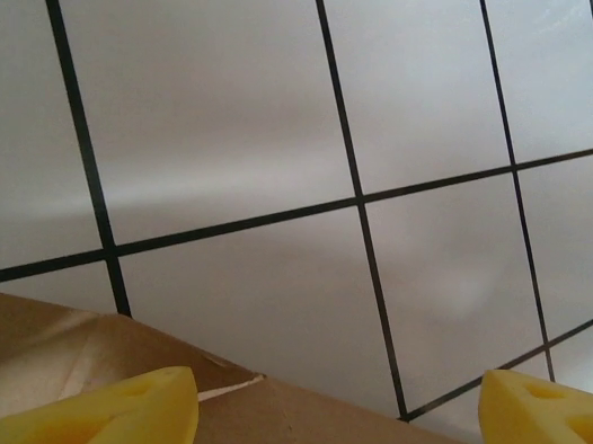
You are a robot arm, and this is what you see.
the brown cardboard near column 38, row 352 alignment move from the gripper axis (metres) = left 0.092 and down 0.023
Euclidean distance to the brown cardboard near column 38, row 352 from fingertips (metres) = 0.102
